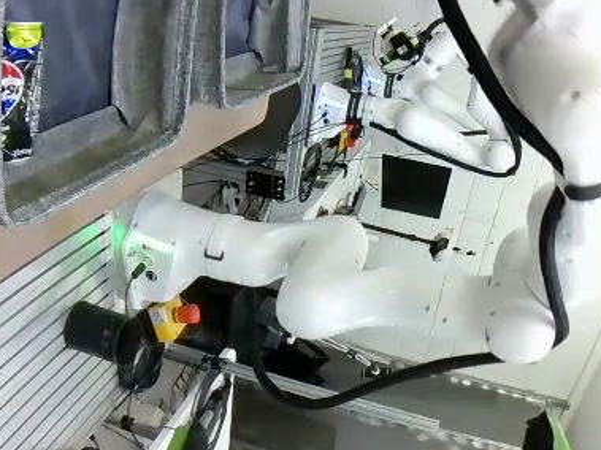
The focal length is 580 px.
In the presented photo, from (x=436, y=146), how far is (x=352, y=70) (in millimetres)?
634

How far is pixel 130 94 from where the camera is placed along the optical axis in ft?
1.952

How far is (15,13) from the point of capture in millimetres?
410

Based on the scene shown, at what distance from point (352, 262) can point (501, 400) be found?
11.950ft

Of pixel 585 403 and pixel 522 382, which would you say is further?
pixel 522 382

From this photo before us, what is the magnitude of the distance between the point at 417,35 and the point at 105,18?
4.781 ft

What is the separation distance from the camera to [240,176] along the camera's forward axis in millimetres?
2149

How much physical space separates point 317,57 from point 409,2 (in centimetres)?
166.8

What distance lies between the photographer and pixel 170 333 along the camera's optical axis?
107.5 cm

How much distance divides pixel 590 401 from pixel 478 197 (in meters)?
1.644

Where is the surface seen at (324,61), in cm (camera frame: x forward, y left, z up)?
(202.0, -8.1, 59.4)

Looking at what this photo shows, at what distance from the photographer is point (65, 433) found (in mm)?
891

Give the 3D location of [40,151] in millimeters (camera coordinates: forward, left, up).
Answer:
(491, 239, 72)

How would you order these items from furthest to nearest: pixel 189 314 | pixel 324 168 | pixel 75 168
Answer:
pixel 324 168
pixel 189 314
pixel 75 168

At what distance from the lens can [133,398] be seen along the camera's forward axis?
1133 millimetres

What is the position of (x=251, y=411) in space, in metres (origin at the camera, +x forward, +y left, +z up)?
(3.752, 0.343, -1.257)

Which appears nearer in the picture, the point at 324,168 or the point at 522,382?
the point at 324,168

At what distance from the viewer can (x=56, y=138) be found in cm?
51.2

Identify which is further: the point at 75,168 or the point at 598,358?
the point at 598,358

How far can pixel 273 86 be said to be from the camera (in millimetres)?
827

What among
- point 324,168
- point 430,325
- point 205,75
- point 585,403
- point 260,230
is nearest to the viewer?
point 205,75

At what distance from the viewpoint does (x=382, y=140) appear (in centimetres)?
276.6

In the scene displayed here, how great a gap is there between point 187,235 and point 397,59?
3.725 feet
